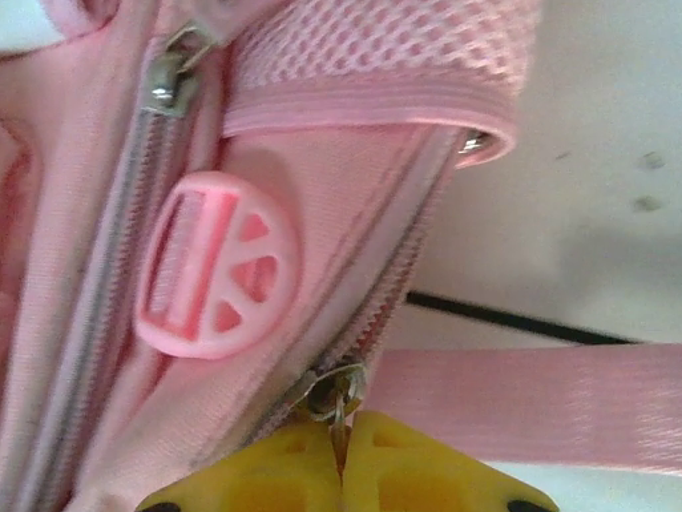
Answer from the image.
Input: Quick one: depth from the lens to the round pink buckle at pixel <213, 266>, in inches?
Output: ~4 inches
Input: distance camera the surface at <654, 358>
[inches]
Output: ~4 inches
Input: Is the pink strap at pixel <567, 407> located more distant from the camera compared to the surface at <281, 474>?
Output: Yes
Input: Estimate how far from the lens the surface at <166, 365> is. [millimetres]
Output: ~100 millimetres
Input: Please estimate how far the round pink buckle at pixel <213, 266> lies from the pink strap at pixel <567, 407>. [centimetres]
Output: ~8 centimetres
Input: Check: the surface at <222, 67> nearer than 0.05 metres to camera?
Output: No
